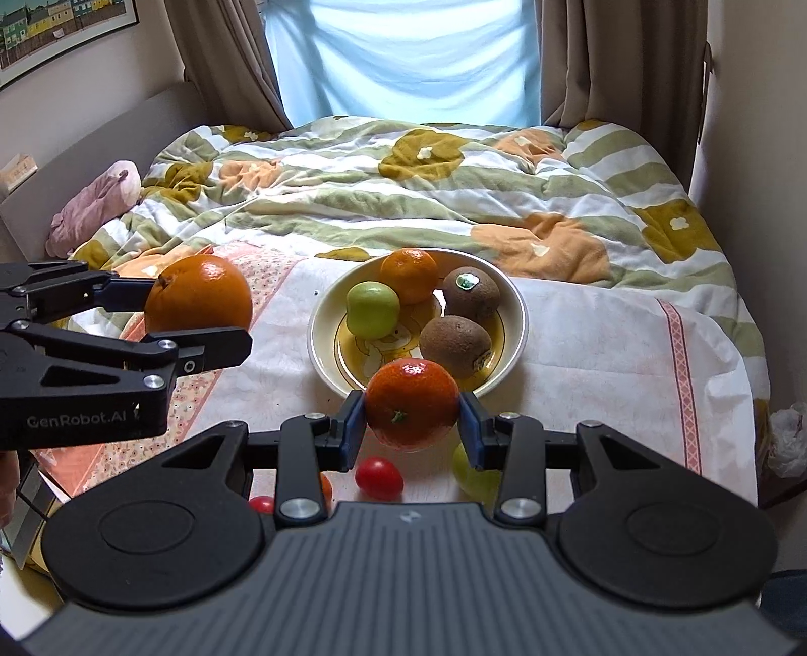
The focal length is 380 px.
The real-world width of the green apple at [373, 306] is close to 2 in.
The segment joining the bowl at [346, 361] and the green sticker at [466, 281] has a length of 5 in.
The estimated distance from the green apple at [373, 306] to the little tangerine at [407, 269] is 2 in.
